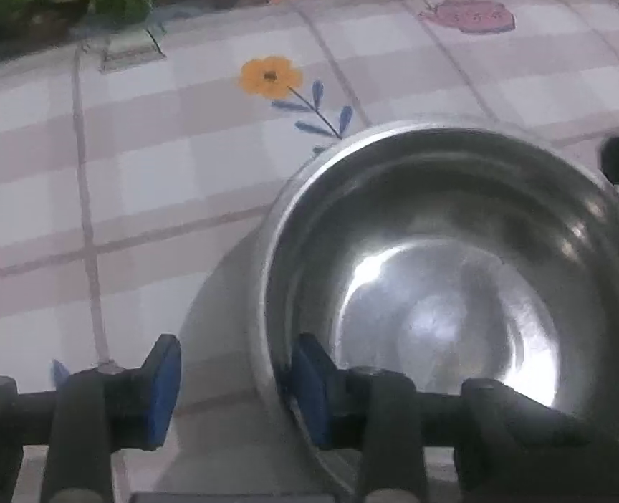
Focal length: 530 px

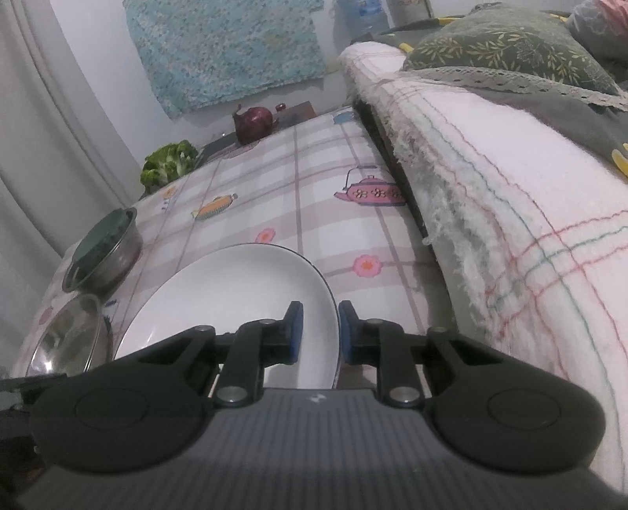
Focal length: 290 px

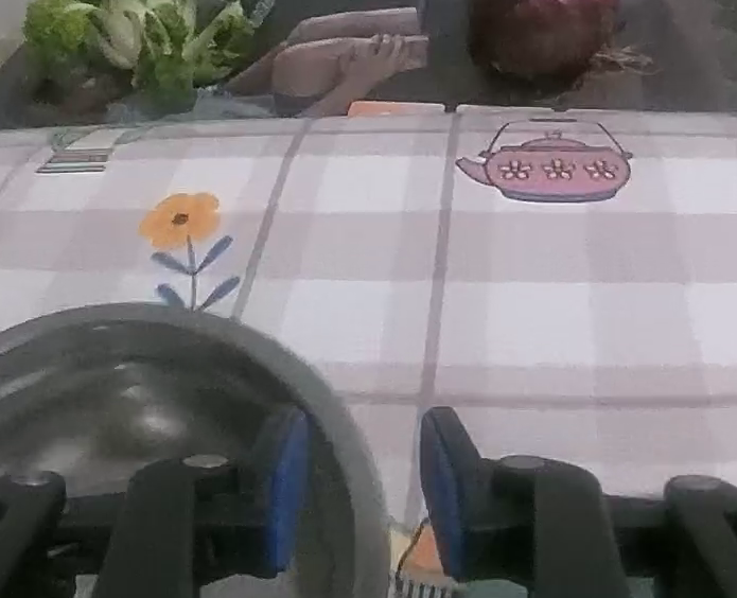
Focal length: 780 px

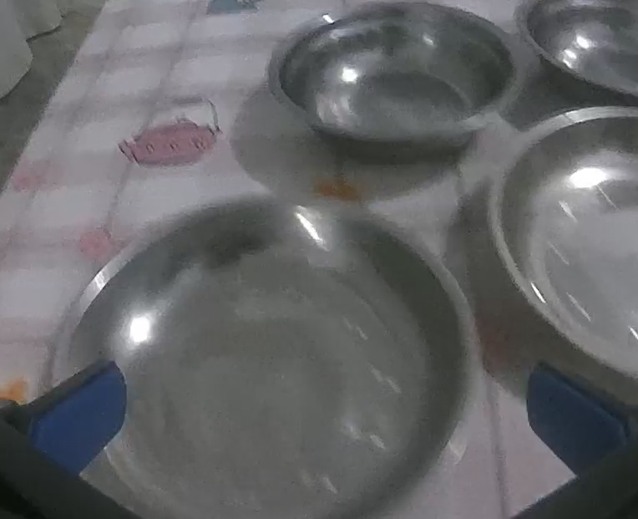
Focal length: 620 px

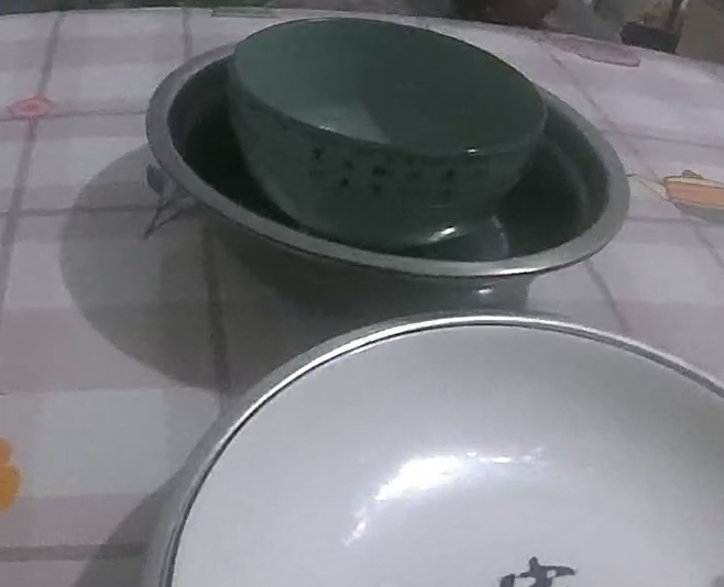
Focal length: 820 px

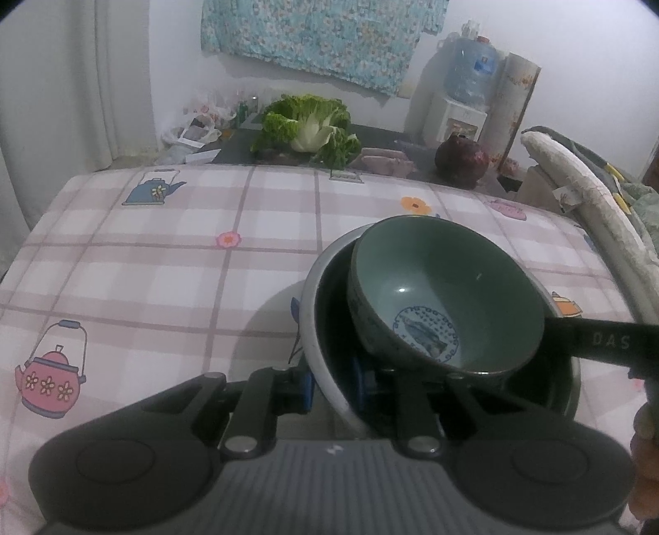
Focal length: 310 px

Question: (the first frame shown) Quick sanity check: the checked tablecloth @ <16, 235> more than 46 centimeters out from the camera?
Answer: No

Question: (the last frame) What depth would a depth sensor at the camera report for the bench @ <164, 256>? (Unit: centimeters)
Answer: From the lens, the bench @ <164, 256> is about 22.7 centimeters away.

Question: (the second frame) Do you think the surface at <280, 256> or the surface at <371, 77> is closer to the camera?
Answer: When the surface at <280, 256> and the surface at <371, 77> are compared by distance to the camera, the closer is the surface at <280, 256>.

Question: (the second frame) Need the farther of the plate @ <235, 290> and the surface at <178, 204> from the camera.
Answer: For the plate @ <235, 290> versus the surface at <178, 204>, the deeper object is the surface at <178, 204>.

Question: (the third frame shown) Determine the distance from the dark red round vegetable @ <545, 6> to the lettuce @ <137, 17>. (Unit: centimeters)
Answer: distance from the dark red round vegetable @ <545, 6> to the lettuce @ <137, 17> is roughly 26.1 centimeters

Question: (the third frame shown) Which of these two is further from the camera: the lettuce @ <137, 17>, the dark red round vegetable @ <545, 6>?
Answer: Of the lettuce @ <137, 17> and the dark red round vegetable @ <545, 6>, the camera is farther from the lettuce.

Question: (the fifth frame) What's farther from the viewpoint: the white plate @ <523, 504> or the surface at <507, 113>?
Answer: Seen from the camera, of the white plate @ <523, 504> and the surface at <507, 113> the further one is the surface at <507, 113>.

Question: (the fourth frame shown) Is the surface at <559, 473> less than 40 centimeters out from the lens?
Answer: Yes

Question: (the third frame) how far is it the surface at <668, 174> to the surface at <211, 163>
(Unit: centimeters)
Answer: Going straight from the surface at <668, 174> to the surface at <211, 163> covers 20.6 centimeters.

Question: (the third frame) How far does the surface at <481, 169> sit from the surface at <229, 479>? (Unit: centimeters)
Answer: In the real scene, the surface at <229, 479> and the surface at <481, 169> are separated by 25.9 centimeters, point to point.

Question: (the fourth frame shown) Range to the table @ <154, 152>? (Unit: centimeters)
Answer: The camera sees the table @ <154, 152> at a depth of 42.6 centimeters.

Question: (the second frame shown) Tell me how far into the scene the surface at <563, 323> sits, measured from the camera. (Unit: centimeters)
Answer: The surface at <563, 323> has a depth from the camera of 7.6 centimeters.

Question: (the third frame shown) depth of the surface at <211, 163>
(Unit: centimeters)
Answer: The distance between the lens and the surface at <211, 163> is 36.0 centimeters.

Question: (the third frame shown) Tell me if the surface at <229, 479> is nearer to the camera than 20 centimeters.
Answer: Yes

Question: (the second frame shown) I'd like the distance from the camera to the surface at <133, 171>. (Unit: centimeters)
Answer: The camera is separated from the surface at <133, 171> by 156.7 centimeters.

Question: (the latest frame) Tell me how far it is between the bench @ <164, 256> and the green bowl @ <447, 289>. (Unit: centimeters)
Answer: The estimated distance from the green bowl @ <447, 289> to the bench @ <164, 256> is 21.9 centimeters.

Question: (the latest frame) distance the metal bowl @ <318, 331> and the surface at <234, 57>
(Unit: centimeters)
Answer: The estimated distance from the surface at <234, 57> to the metal bowl @ <318, 331> is 194.2 centimeters.

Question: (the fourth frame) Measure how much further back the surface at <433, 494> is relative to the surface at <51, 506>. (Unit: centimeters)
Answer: Depth-wise, the surface at <433, 494> exceeds the surface at <51, 506> by 18.5 centimeters.

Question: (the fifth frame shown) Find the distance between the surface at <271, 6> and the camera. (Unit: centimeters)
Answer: As far as I can tell, the surface at <271, 6> is 63.5 centimeters from the camera.

